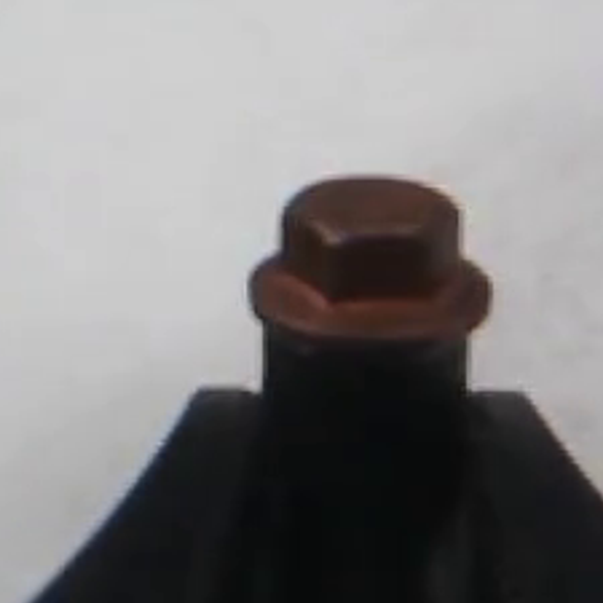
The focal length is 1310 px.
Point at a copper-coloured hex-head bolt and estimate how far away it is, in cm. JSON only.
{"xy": [368, 266], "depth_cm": 10.4}
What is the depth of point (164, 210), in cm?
47.4
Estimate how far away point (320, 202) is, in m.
0.109
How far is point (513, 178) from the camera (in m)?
0.423
